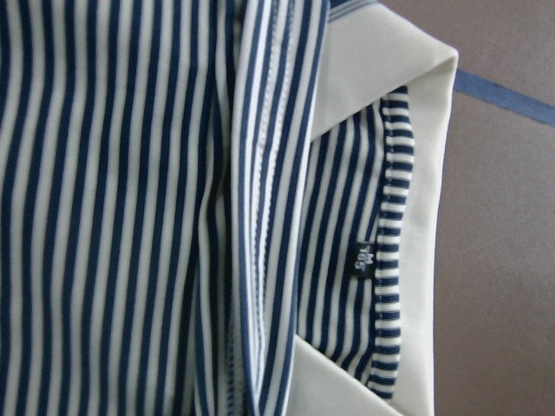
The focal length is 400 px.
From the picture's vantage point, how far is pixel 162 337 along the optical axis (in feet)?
0.437

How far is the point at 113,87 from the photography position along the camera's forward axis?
12.6cm

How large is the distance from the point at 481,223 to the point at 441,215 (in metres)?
0.023

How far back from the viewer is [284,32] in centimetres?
13.6

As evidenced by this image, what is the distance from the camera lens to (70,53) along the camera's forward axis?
0.399 ft

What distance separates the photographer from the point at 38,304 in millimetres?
123

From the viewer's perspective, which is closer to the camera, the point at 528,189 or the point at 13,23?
the point at 13,23

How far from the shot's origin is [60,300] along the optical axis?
0.405 feet

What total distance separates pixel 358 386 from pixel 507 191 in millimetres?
118

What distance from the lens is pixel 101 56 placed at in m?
0.123

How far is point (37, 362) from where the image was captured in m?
0.126

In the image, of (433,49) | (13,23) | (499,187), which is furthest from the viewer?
(499,187)

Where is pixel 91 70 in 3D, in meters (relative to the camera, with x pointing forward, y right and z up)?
(0.124, -0.058, 0.042)

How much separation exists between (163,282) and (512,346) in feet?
0.562

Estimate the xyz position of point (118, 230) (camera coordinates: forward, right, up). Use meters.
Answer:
(0.127, -0.051, -0.007)

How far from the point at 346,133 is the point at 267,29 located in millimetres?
48

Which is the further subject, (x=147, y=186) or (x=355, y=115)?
(x=355, y=115)

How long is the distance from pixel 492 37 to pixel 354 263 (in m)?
0.128

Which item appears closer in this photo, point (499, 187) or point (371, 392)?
point (371, 392)

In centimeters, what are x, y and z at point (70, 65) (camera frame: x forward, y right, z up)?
(12.2, -6.4, 4.3)

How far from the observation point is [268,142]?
13.5cm

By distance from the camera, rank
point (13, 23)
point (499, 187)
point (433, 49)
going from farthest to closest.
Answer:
point (499, 187) > point (433, 49) > point (13, 23)

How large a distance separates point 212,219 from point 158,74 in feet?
0.163
